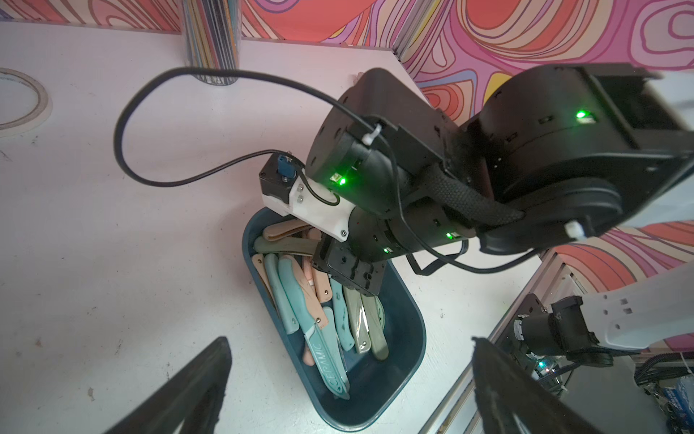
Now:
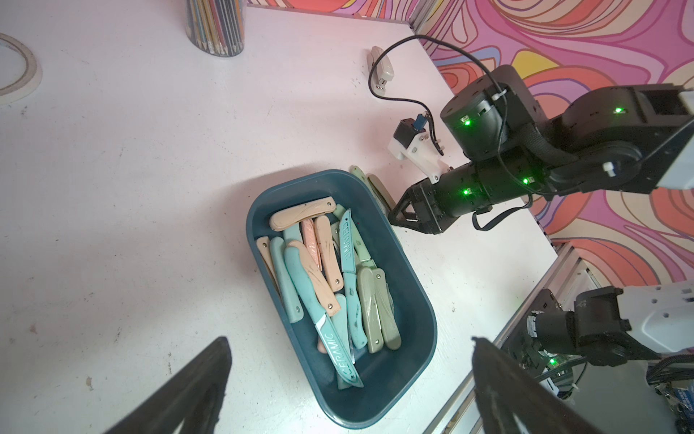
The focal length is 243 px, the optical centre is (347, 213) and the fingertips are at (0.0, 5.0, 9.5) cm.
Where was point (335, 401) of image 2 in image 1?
[329, 406]
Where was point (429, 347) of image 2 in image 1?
[418, 353]
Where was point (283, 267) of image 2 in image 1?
[277, 279]
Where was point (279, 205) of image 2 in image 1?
[272, 221]
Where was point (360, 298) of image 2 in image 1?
[349, 309]
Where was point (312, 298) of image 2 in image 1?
[302, 308]
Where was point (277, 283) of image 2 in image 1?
[272, 295]
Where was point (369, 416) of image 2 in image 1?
[361, 420]
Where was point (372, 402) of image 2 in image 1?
[364, 408]
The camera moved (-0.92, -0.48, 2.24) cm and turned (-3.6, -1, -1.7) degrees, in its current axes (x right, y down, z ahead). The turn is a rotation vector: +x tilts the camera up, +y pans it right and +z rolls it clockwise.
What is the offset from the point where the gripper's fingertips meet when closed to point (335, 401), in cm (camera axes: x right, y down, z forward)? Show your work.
Same point in image 1: (329, 406)
Lens distortion: small
Without the rotation = (329, 406) rotated by (3.6, 1, 1.7) degrees = (329, 382)
Shift in y = 382 - 401 = -19 px
Pixels from centre = 382 - 213 = 169 px
Depth = (focal length · move down - pixels from centre · move ahead) / shift = (243 · (-0.48) - 169 · 2.24) / (-19) = (-116.64 - 378.56) / (-19) = -495.2 / (-19) = 26.1 cm
Right of the camera ≈ -1.3 cm
Down from the camera ≈ 19.0 cm
Offset = (right, down, depth) - fingertips = (-1.3, 19.0, 26.1) - (0.0, 5.0, 9.5) = (-1.3, 14.0, 16.6) cm
If I closed now, would that point be between the fingertips? no
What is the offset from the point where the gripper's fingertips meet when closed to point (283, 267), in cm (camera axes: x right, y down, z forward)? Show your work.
Same point in image 1: (277, 279)
Lens distortion: small
Without the rotation = (277, 279) rotated by (3.6, 1, 1.7) degrees = (281, 261)
Shift in y = 261 - 267 = -6 px, too small to triangulate
Depth by eye ≈ 28.2 cm
Right of the camera ≈ -7.4 cm
Down from the camera ≈ 5.8 cm
Offset = (right, down, depth) - fingertips = (-7.4, 5.8, 28.2) - (0.0, 5.0, 9.5) = (-7.4, 0.8, 18.7) cm
If I closed now, would that point be between the fingertips? no
